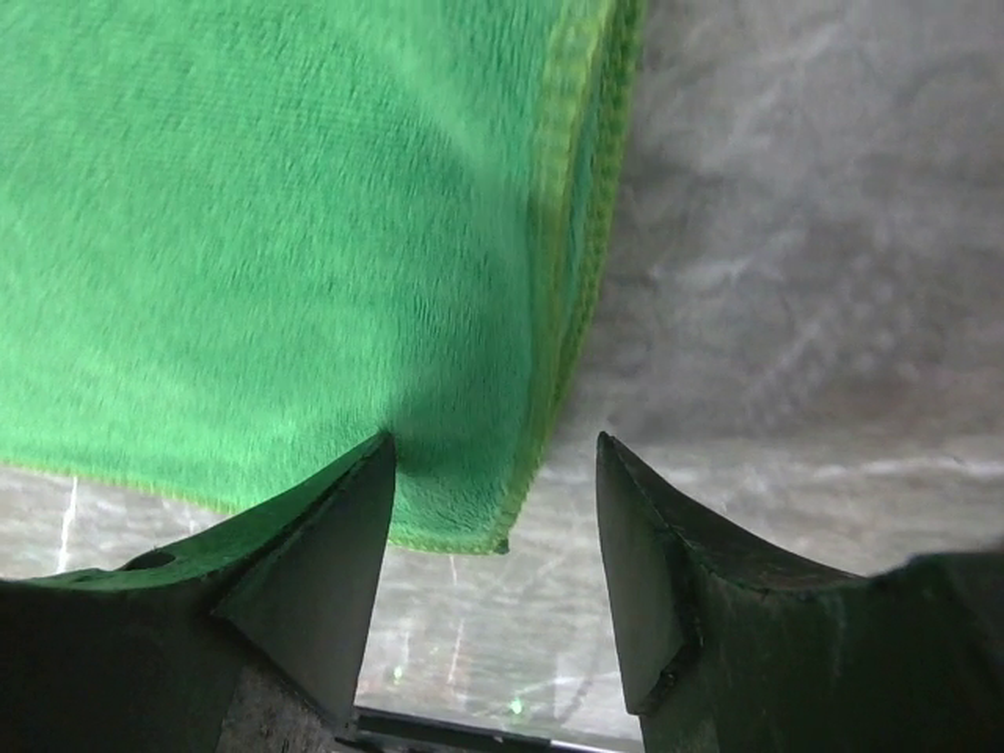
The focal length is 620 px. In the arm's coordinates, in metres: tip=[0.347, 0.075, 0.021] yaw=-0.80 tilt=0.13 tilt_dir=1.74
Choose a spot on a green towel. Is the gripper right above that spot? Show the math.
Green towel: at (301, 228)
Where the gripper would land: (492, 449)
Offset right in the picture ≈ -0.033 m
Offset up in the picture ≈ 0.060 m
Picture right, in the arm's axes = (cos(yaw), sin(yaw)) = (cos(-0.80), sin(-0.80)) = (0.697, -0.717)
Picture up, in the arm's axes = (-sin(yaw), cos(yaw)) = (0.717, 0.697)
Move = offset right × picture right + offset up × picture up = -0.033 × (0.697, -0.717) + 0.060 × (0.717, 0.697) = (0.020, 0.065) m
Target = tip + move = (0.347, 0.075) + (0.020, 0.065) = (0.367, 0.140) m
Distance to move = √(0.020² + 0.065²) = 0.068 m
Lined up (within 0.02 m)? 0.068 ≥ 0.02, so no
